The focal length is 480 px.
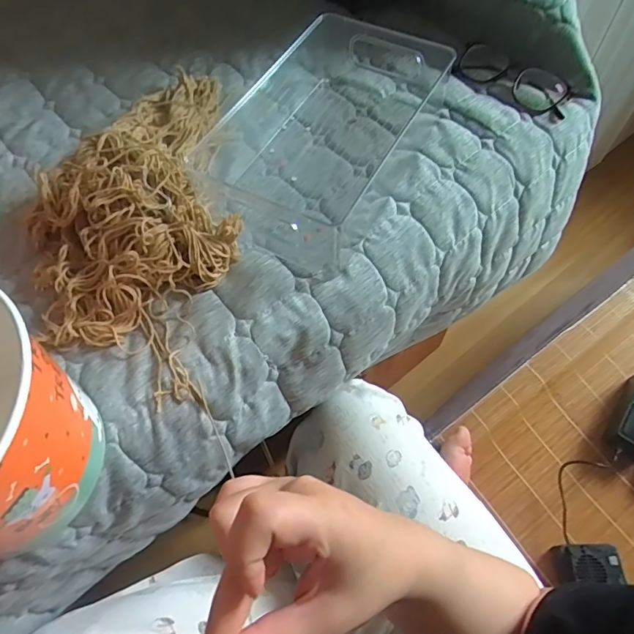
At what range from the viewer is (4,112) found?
53.2cm

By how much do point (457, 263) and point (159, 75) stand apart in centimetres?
40.6

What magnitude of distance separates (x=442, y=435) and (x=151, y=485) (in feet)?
1.396

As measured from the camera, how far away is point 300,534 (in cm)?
21.5

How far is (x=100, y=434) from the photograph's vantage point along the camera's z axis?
0.352 meters

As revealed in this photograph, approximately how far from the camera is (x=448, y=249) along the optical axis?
18.47 inches

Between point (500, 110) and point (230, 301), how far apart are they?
364 mm

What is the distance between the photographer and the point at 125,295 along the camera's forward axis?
399mm

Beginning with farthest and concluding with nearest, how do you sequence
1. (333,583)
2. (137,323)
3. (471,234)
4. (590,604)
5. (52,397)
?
(471,234) > (137,323) > (590,604) > (52,397) > (333,583)

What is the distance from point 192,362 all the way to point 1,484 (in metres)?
0.167

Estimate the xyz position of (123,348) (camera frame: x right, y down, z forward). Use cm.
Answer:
(-15.8, 2.5, 39.2)

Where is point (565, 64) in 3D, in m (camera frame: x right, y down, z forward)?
(0.276, -0.281, 0.534)

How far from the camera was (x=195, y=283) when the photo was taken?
0.420 metres

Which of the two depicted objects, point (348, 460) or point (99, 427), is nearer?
point (99, 427)

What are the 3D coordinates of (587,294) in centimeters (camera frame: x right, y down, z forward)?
(42.7, -3.5, 76.0)

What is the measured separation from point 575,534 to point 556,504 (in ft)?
0.182

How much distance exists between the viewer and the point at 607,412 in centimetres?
71.9

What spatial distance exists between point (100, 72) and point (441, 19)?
408 millimetres

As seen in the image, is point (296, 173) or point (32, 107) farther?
point (32, 107)

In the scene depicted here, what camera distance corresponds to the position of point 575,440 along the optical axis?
0.704m

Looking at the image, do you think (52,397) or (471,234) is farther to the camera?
(471,234)

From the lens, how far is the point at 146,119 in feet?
1.611

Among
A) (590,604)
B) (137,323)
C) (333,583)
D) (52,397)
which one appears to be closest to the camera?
(333,583)
